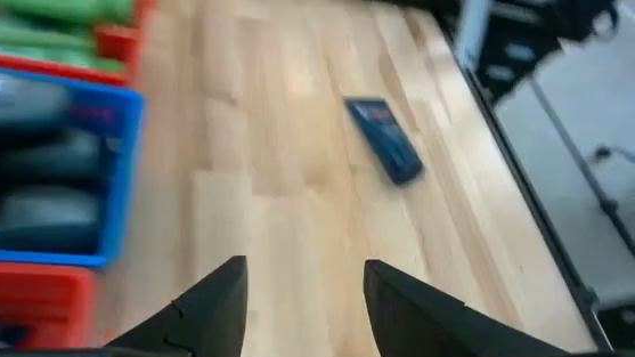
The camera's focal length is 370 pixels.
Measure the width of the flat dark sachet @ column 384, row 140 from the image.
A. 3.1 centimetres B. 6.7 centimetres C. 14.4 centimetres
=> A. 3.1 centimetres
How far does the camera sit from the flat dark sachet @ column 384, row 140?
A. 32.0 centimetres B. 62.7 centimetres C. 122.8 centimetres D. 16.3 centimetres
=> A. 32.0 centimetres
